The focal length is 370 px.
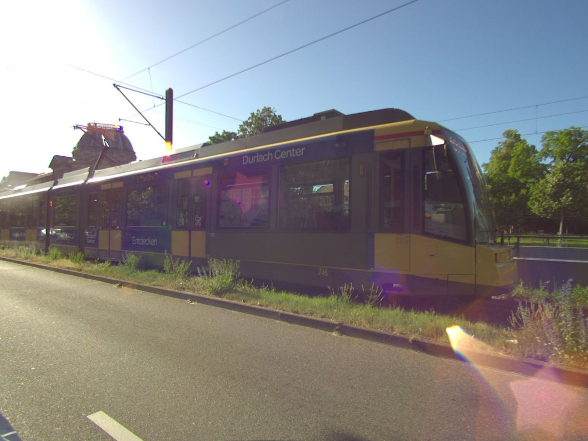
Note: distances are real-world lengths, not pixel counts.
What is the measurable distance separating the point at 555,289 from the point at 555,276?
253 millimetres

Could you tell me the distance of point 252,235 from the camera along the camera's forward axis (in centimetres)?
748

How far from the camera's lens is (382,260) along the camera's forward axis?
5999 millimetres

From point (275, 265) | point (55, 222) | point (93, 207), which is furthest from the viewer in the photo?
point (55, 222)

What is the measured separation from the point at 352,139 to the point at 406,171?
3.78 ft

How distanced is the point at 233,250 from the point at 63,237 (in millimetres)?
9363

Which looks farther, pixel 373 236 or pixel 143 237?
pixel 143 237

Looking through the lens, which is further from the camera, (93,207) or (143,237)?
(93,207)

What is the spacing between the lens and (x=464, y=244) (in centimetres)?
607

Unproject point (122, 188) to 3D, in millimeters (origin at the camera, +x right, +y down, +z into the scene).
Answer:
(-5213, -950, 10865)

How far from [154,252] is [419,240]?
23.0 ft

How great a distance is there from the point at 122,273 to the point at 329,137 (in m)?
6.70

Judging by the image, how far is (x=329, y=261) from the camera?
6.51 m

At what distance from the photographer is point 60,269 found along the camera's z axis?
429 inches

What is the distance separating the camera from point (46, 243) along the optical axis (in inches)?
577

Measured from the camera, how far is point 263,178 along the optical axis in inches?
408

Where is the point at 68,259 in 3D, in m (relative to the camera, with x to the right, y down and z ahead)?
(-7.68, 1.28, 11.99)

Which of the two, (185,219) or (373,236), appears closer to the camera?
(373,236)

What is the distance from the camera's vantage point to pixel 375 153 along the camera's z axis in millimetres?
6185

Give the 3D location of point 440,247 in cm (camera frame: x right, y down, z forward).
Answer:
(223, 40, 577)

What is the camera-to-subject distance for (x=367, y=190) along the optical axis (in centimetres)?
616

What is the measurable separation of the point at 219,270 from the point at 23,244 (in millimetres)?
13972

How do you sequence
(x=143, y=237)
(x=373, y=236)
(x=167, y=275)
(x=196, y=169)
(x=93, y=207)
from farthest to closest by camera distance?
(x=93, y=207), (x=143, y=237), (x=167, y=275), (x=196, y=169), (x=373, y=236)
